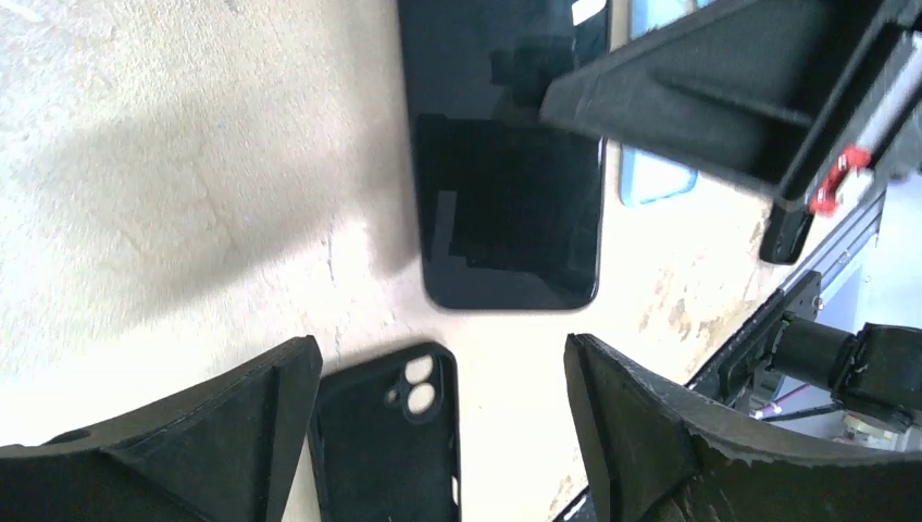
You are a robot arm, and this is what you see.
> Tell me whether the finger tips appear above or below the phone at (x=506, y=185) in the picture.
below
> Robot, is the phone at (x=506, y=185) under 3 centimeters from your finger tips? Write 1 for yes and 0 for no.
0
